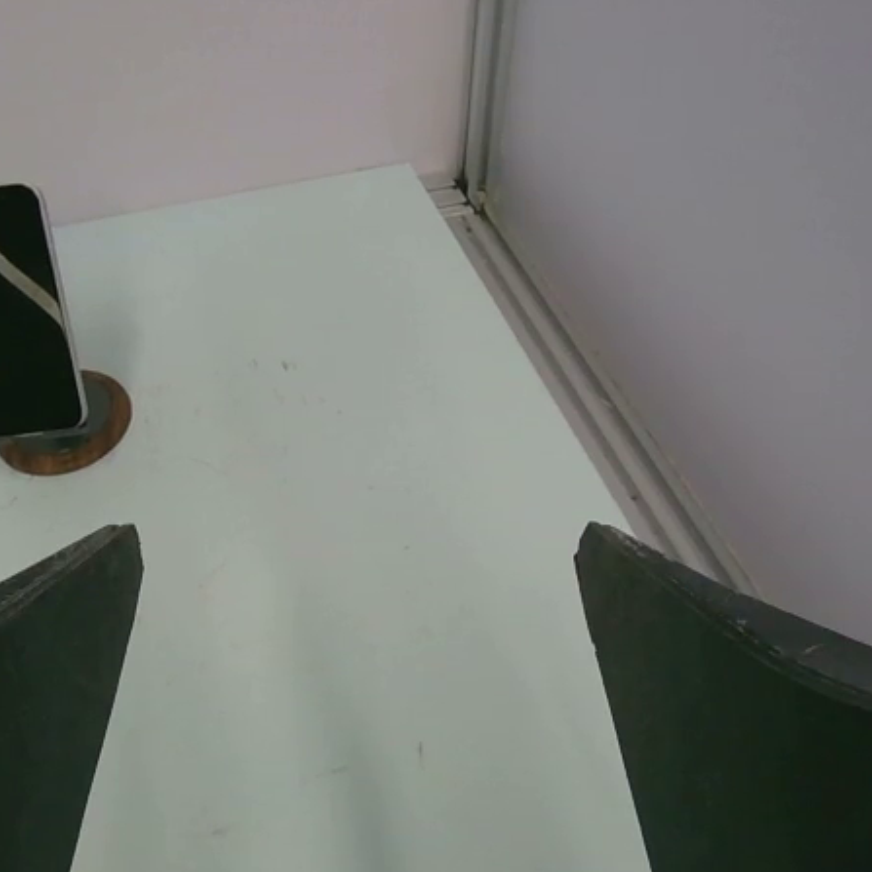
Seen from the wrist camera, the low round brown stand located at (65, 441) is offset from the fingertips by 19.3 cm left.
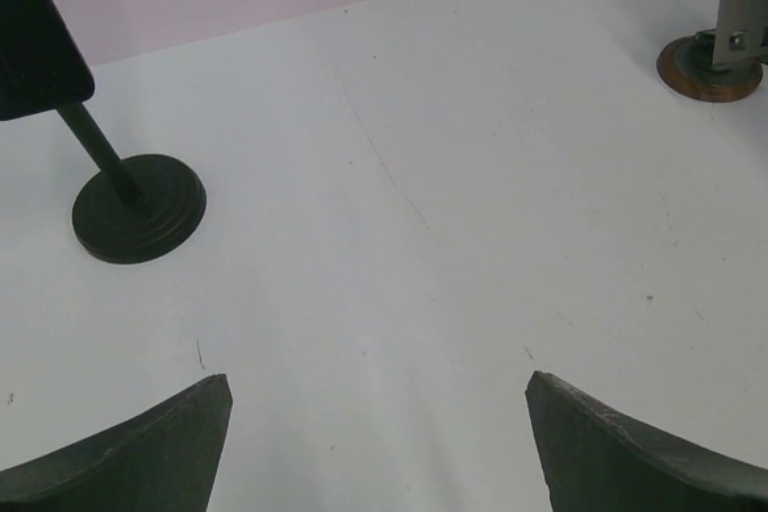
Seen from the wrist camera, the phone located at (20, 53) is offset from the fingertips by 21.2 cm left.
